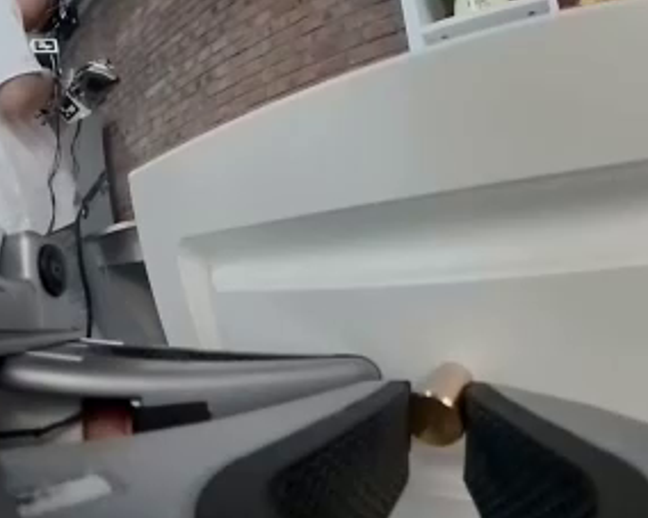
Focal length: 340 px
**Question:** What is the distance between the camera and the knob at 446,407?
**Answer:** 9.9 centimeters

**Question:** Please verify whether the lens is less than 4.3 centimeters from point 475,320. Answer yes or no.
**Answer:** no

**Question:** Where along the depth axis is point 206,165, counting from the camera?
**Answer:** 15.2 centimeters

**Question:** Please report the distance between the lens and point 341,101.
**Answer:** 11.2 centimeters

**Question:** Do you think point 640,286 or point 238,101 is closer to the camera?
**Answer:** point 640,286

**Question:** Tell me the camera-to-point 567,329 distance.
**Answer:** 8.7 centimeters

